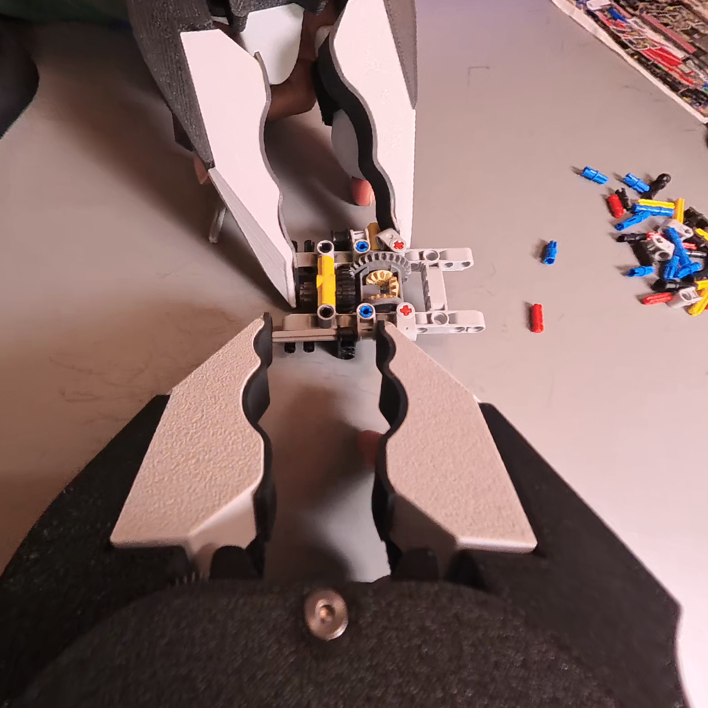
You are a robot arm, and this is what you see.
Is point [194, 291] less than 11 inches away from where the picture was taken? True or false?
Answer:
true
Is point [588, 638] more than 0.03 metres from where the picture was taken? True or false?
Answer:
true
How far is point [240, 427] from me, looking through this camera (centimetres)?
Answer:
~8.2 centimetres
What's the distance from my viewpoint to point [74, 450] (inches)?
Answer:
~5.2 inches
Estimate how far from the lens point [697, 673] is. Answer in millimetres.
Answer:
~147 millimetres
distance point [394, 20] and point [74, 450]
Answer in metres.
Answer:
~0.202 metres
